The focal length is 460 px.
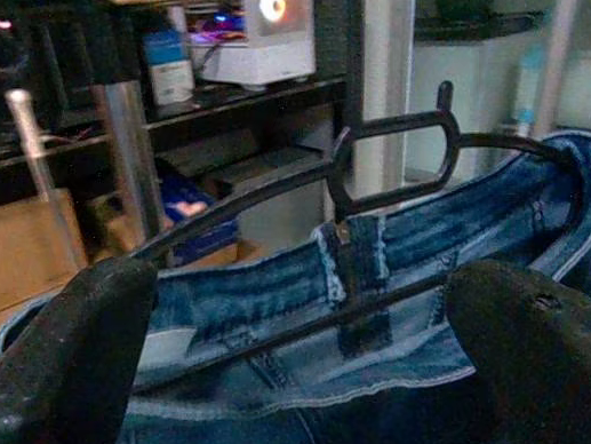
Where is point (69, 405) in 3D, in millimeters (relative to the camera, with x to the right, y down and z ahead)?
(-32, 26, 62)

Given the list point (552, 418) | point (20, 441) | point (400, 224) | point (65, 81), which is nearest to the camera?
point (20, 441)

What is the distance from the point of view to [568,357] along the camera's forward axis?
0.07 meters

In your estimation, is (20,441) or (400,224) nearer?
(20,441)

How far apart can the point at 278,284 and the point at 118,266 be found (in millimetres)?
155

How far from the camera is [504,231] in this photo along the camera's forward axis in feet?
0.84

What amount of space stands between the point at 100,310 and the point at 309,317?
7.02 inches

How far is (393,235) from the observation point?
252 mm

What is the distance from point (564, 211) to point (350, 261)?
11.7cm

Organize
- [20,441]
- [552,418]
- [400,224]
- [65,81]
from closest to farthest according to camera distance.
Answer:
[20,441]
[552,418]
[400,224]
[65,81]

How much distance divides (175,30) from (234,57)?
5.21 inches

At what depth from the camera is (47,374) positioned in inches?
2.33

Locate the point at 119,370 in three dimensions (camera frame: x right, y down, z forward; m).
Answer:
(-0.032, 0.027, 0.081)

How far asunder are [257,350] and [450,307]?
0.454ft

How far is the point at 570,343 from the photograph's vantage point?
7.0cm

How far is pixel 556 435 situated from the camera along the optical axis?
73 millimetres

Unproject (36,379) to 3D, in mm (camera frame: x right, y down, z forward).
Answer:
(-35, 21, 58)

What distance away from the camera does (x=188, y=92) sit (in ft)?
3.15

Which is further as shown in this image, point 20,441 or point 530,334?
point 530,334

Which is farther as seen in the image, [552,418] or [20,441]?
[552,418]

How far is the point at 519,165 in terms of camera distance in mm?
257

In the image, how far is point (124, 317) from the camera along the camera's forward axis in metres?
0.08

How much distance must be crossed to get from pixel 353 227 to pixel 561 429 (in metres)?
0.18
